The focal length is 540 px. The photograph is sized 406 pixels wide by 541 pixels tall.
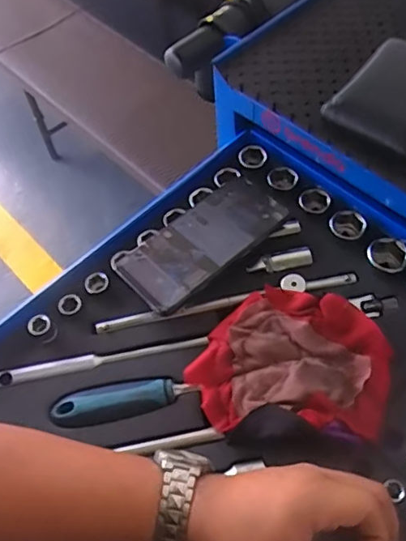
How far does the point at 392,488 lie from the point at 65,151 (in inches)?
62.37

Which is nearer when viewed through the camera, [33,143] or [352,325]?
[352,325]

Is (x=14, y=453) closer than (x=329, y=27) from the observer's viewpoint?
Yes

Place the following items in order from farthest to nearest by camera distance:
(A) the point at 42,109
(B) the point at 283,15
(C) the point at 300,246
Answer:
1. (A) the point at 42,109
2. (B) the point at 283,15
3. (C) the point at 300,246

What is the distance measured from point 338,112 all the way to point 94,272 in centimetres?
26.8

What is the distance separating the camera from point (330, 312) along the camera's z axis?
47.6 centimetres

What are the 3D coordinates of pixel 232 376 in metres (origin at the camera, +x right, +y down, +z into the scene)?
(0.025, 0.089, 0.453)

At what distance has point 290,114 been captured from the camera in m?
0.51

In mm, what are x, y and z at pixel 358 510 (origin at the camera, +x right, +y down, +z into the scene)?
(93, 143, 319)

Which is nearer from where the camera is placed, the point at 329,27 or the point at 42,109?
the point at 329,27

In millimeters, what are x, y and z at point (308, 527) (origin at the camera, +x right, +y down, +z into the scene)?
(62, 152, 318)

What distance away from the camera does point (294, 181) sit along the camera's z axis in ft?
1.84

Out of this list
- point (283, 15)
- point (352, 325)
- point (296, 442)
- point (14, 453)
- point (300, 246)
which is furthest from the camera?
point (283, 15)

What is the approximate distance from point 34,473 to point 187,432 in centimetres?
14.6

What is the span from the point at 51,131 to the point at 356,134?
1423mm

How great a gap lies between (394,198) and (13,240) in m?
1.33

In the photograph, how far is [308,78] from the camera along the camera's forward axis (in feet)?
1.76

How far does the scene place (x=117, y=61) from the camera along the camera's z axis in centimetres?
145.1

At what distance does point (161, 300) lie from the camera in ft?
1.57

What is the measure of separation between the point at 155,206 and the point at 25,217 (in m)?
1.37

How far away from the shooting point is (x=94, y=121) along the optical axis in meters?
1.45

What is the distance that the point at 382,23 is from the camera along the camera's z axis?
57.8cm

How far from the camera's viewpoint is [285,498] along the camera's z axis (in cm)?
32.5
